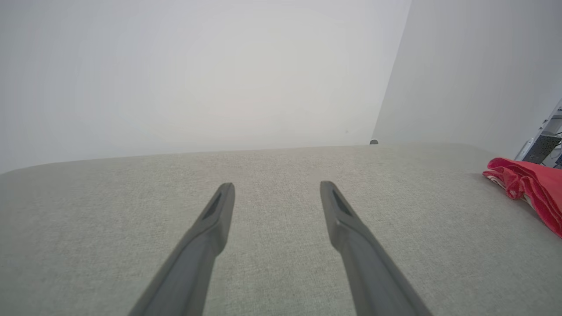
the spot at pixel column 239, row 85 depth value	21.9 in
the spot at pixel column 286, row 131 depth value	25.6 in
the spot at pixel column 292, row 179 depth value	12.8 in
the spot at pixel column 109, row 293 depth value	6.8 in
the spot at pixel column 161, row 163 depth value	14.3 in
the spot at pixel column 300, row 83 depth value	23.3 in
